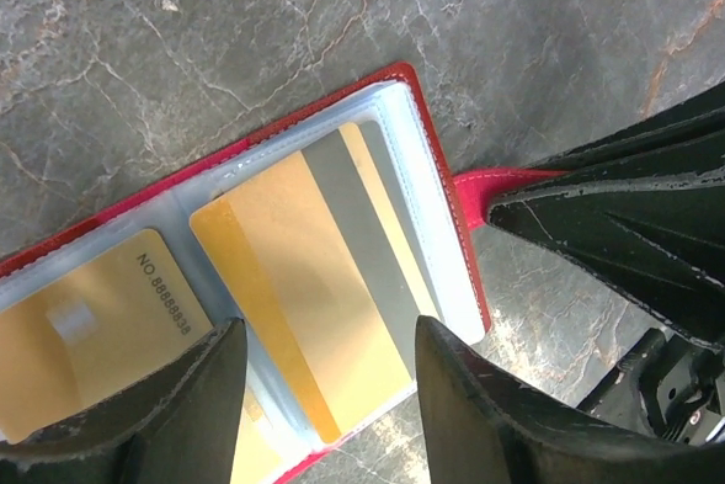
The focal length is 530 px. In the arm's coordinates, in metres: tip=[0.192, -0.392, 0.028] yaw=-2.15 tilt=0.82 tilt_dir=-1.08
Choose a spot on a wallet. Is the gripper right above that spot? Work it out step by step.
Wallet: pixel (299, 237)
Going straight down, the gripper lands at: (314, 321)
Gap right in the image ≈ -0.005 m
Gap up in the image ≈ 0.026 m
Image right, in the arm's axes = (cos(yaw), sin(yaw)) = (cos(-2.15), sin(-2.15)) = (-0.547, -0.837)
Image up, in the arm's axes = (-sin(yaw), cos(yaw)) = (0.837, -0.547)
Move = gap right × image right + gap up × image up = -0.005 × (-0.547, -0.837) + 0.026 × (0.837, -0.547) = (0.024, -0.010) m
Goal = tip + move = (0.192, -0.392) + (0.024, -0.010) = (0.216, -0.402) m
Distance to move = √(0.024² + (-0.010)²) = 0.026 m
Lined up (within 0.02 m)? 0.026 ≥ 0.02, so no
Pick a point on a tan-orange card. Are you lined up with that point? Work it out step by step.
Tan-orange card: pixel (111, 323)
Going straight down, the gripper lands at: (314, 321)
Gap right in the image ≈ -0.055 m
Gap up in the image ≈ 0.007 m
Image right, in the arm's axes = (cos(yaw), sin(yaw)) = (cos(-2.15), sin(-2.15)) = (-0.547, -0.837)
Image up, in the arm's axes = (-sin(yaw), cos(yaw)) = (0.837, -0.547)
Move = gap right × image right + gap up × image up = -0.055 × (-0.547, -0.837) + 0.007 × (0.837, -0.547) = (0.036, 0.042) m
Goal = tip + move = (0.192, -0.392) + (0.036, 0.042) = (0.228, -0.350) m
Distance to move = √(0.036² + 0.042²) = 0.055 m
Lined up (within 0.02 m)? 0.055 ≥ 0.02, so no
